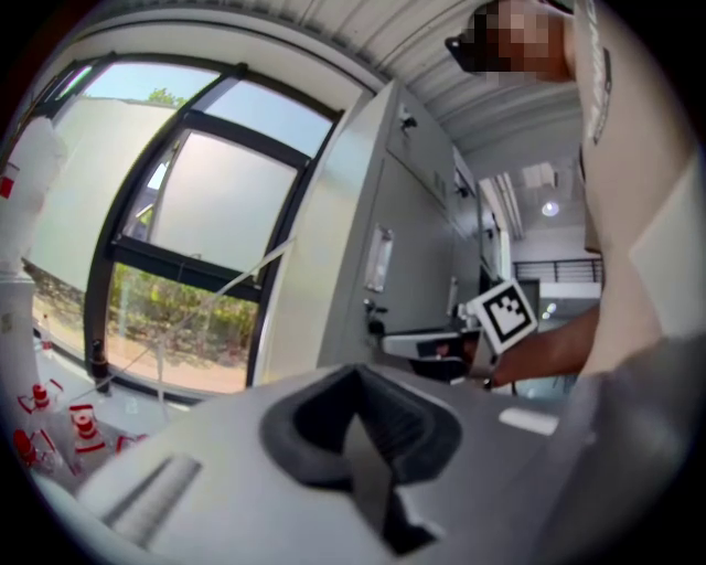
Does the camera see pixel (455, 226) from a shorter distance than pixel (309, 171)? -> yes
Does the camera see pixel (238, 173) from a shorter distance than pixel (322, 281)? -> no
Does the camera see pixel (395, 153) from a shorter distance than pixel (247, 283)? -> yes
From the camera, how far is pixel (250, 158) in m? -> 0.751
how far pixel (250, 158) from pixel (247, 283)
Answer in m. -> 0.740
